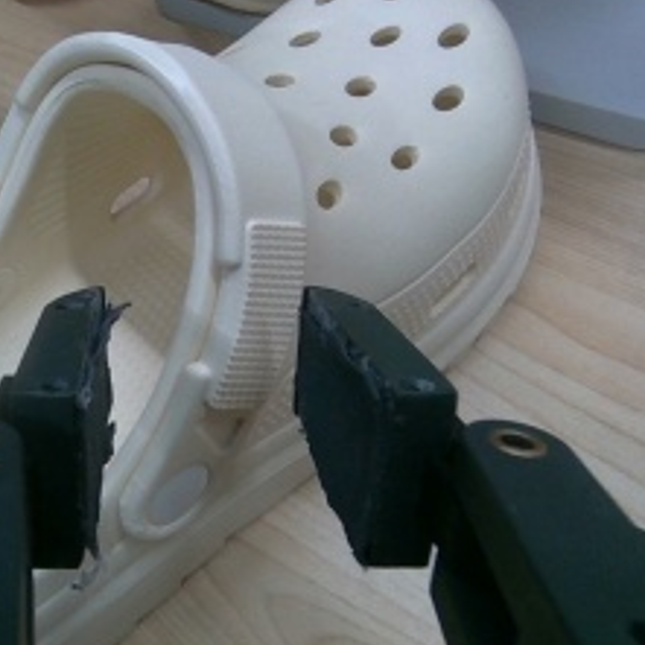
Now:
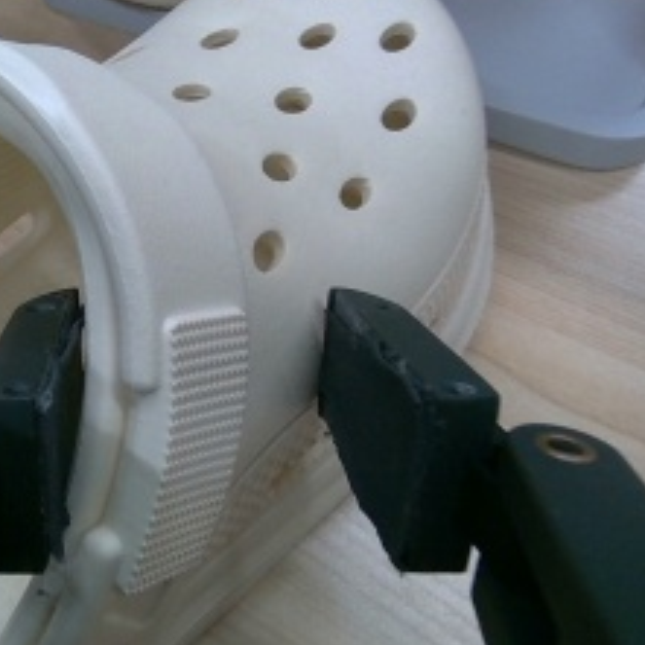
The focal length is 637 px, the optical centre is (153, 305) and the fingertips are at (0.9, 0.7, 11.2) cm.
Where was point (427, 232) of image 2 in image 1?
[465, 189]
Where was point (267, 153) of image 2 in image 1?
[334, 126]
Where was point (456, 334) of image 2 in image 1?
[496, 284]
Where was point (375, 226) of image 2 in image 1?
[419, 183]
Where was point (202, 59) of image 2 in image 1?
[290, 55]
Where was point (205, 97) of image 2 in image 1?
[289, 85]
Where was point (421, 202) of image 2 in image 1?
[461, 165]
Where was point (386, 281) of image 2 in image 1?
[424, 226]
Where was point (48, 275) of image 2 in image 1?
[156, 227]
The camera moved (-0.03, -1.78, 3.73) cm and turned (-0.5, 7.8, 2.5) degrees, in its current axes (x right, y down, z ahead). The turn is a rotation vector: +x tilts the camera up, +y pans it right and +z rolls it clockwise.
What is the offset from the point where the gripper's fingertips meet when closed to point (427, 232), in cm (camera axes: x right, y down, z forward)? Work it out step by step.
Match in image 1: (465, 189)
Lens distortion: small
Without the rotation = (465, 189) rotated by (0.5, -7.8, -2.5) degrees = (359, 179)
Shift in x = 359 - 427 = -68 px
Pixels from centre = 359 - 153 = 206 px
Depth = (focal length * move right - pixels from centre * move ahead) / shift = (637 * (-0.03) - 206 * 3.73) / (-68) = (-19.11 - 768.38) / (-68) = -787.49 / (-68) = 11.6 cm
Right of the camera = (x - centre x) * depth / focal length = (427 - 153) * 11.6 / 637 = 5.0 cm
Down from the camera = (y - centre y) * depth / focal length = (232 - 305) * 11.6 / 637 = -1.3 cm
Offset = (right, down, depth) - fingertips = (5.0, -1.3, 11.6) - (0.9, 0.7, 11.2) = (4.1, -2.0, 0.4) cm
Would the fingertips close on that exact spot? no
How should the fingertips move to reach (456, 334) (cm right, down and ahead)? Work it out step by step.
Match in image 1: (496, 284)
Lens distortion: small
Without the rotation = (496, 284) rotated by (0.5, -7.8, -2.5) degrees = (390, 268)
Shift in x = 390 - 456 = -66 px
Pixels from centre = 390 - 153 = 237 px
Depth = (focal length * move right - pixels from centre * move ahead) / shift = (637 * (-0.03) - 237 * 3.73) / (-66) = (-19.11 - 884.01) / (-66) = -903.12 / (-66) = 13.7 cm
Right of the camera = (x - centre x) * depth / focal length = (456 - 153) * 13.7 / 637 = 6.5 cm
Down from the camera = (y - centre y) * depth / focal length = (334 - 305) * 13.7 / 637 = 0.6 cm
Offset = (right, down, depth) - fingertips = (6.5, 0.6, 13.7) - (0.9, 0.7, 11.2) = (5.6, -0.1, 2.5) cm
Would the fingertips close on that exact spot? no
